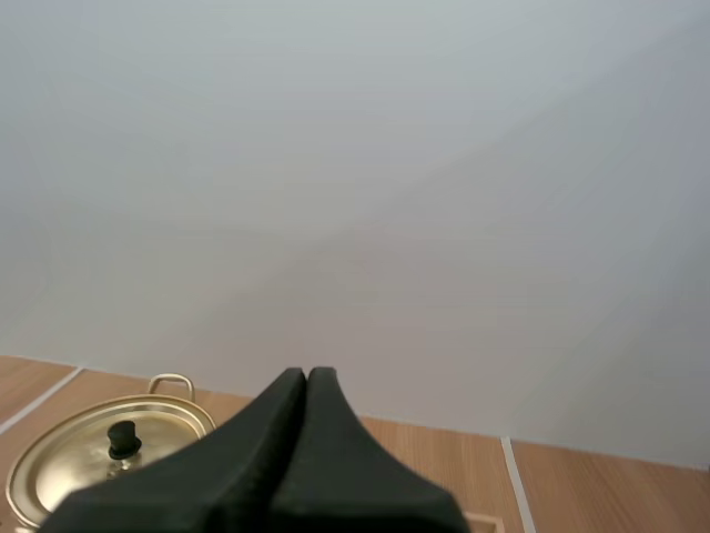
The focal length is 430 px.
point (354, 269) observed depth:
20.3 inches
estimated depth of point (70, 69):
18.7 inches
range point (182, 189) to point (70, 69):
6.9 inches
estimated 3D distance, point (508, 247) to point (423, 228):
3.8 inches
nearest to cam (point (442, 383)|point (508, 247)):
point (508, 247)
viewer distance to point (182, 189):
20.1 inches
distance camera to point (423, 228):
19.2 inches
